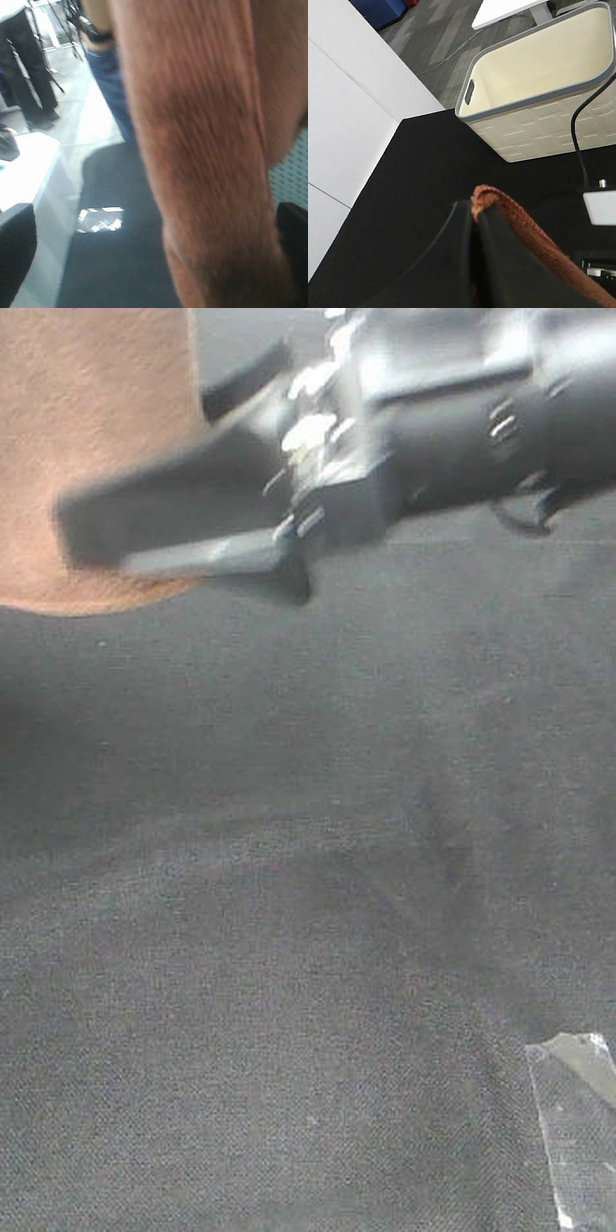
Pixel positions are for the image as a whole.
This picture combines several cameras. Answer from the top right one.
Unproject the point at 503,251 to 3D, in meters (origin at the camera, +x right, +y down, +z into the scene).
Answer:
(0.011, 0.025, 0.083)

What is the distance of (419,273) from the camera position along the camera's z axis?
0.073 meters

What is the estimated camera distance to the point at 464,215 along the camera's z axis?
10.3 cm

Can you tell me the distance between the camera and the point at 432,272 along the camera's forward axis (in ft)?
0.241

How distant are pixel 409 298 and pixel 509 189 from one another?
0.636 metres

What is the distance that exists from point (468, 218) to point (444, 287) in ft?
0.117

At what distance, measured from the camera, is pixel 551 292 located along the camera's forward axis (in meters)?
0.064

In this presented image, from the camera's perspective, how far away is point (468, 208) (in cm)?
10.9

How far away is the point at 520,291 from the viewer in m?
0.065

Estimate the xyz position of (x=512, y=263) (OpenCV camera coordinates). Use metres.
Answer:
(0.012, 0.026, 0.077)

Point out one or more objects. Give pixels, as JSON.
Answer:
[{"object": "cream basket", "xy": [551, 128]}, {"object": "towel", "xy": [532, 241]}]

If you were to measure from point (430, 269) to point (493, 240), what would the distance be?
0.82 inches

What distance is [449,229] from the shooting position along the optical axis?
0.310 ft

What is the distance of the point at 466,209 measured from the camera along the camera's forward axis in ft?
0.352

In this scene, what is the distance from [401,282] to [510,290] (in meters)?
0.023
